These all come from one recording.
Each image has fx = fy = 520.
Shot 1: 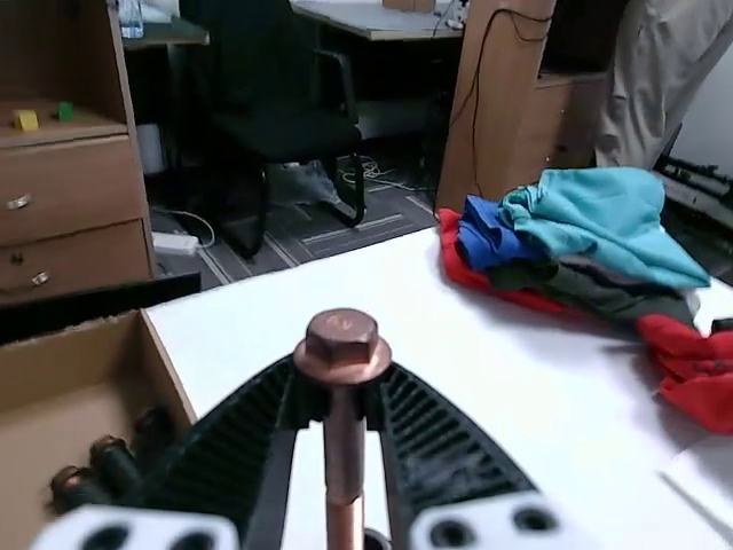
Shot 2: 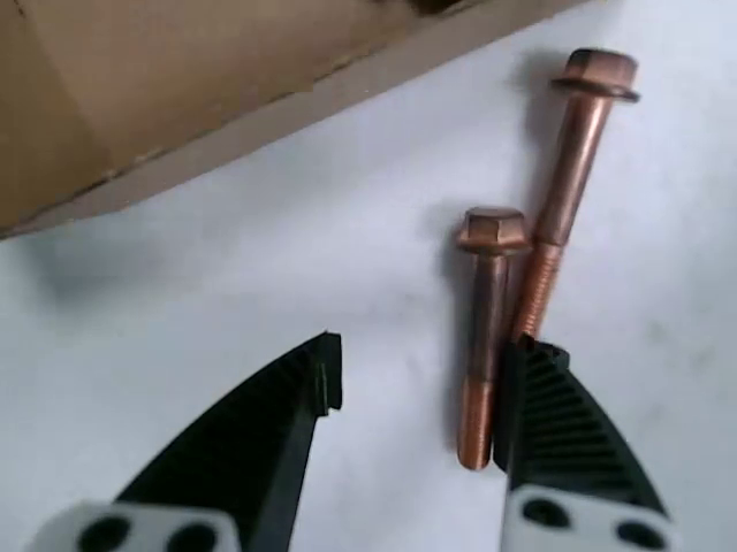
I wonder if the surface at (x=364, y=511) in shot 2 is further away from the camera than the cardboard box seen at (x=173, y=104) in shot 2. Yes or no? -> yes
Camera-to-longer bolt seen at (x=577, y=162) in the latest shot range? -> 13.2 cm
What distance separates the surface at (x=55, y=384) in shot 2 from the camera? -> 16.1 cm
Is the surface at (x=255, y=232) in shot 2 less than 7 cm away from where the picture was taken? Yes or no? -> no
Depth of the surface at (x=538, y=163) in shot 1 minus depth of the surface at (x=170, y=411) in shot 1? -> 202.5 cm
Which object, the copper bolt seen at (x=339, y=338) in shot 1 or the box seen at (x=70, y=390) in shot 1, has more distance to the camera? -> the box
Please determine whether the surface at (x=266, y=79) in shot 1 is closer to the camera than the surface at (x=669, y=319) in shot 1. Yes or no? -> no
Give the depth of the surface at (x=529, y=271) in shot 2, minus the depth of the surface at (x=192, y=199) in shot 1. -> -222.5 cm
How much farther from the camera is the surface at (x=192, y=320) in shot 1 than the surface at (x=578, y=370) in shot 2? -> 28.5 cm
